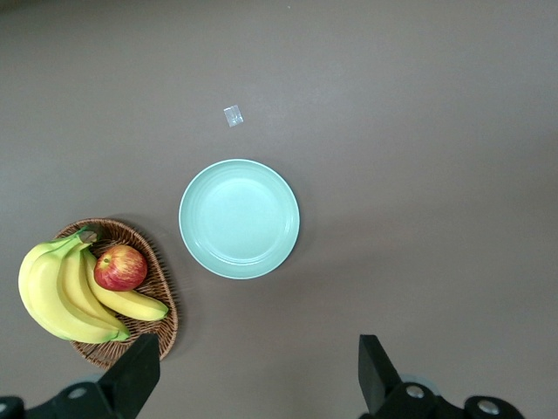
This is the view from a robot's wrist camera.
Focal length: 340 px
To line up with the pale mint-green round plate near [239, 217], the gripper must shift left.
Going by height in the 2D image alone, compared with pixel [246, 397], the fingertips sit higher.
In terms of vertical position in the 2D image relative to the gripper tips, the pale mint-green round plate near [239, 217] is further up.
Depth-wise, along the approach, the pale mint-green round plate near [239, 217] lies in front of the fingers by 41.0 centimeters.
